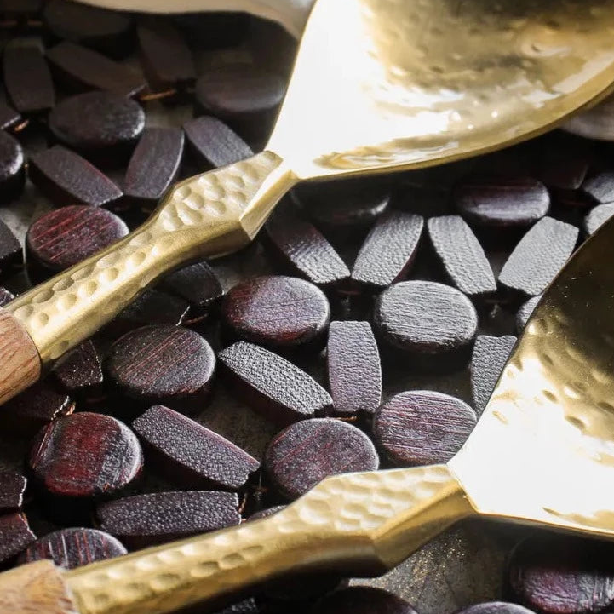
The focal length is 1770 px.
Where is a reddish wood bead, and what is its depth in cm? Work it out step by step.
Position in the image: (166, 514)
Endpoints: (99, 522), (236, 508)
Apparent span = sqrt((236 - 99)^2 + (522 - 508)^2) = 138 px
Real span ≈ 2.4 cm
Distance = focal length * real span / apparent span = 1770 * 2.4 / 138 = 30.8 cm
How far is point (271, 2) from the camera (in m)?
0.398
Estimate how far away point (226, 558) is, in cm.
28.2
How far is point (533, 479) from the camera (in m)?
0.306
